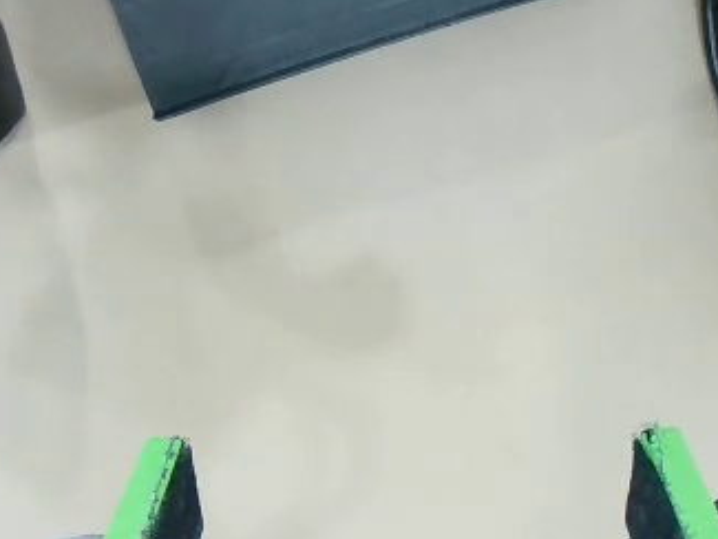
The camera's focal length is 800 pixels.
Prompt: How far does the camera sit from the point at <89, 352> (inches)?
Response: about 13.7 inches

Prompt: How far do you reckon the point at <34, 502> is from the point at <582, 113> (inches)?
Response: about 12.5 inches

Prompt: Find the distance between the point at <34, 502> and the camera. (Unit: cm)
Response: about 36.1 centimetres

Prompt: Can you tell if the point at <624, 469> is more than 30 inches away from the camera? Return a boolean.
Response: false

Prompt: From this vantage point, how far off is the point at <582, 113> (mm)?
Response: about 340 millimetres

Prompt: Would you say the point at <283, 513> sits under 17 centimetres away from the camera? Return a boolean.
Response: false

